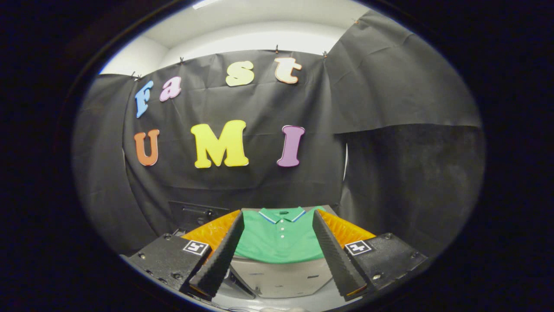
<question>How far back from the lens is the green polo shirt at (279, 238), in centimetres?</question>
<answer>I'd say 31.0 cm.</answer>
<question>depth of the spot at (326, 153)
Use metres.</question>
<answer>Maybe 0.850 m.</answer>
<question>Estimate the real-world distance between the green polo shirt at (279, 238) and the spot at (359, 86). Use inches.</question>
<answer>The distance is about 31.0 in.</answer>
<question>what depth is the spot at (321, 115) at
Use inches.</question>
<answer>Looks like 33.1 in.</answer>
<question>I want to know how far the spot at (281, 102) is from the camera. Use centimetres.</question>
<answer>I'd say 82.3 cm.</answer>
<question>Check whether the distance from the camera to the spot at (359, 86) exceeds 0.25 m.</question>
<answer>yep</answer>
